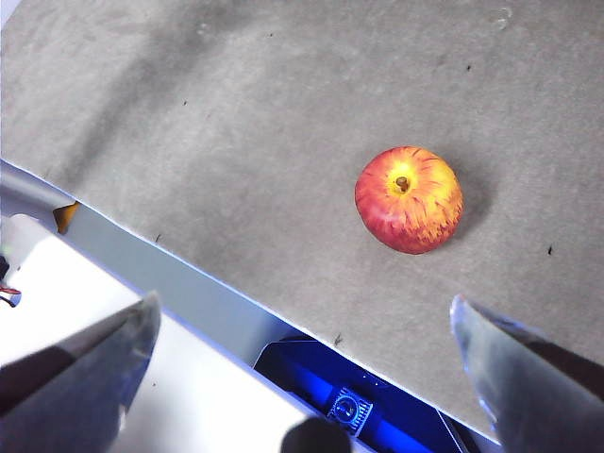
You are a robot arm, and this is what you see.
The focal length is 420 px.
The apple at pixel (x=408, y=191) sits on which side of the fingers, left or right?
Right.

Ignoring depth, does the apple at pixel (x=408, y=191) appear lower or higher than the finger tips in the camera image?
Higher.

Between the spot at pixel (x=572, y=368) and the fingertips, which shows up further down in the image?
The spot at pixel (x=572, y=368).

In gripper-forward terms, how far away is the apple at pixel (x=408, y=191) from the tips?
151 millimetres.

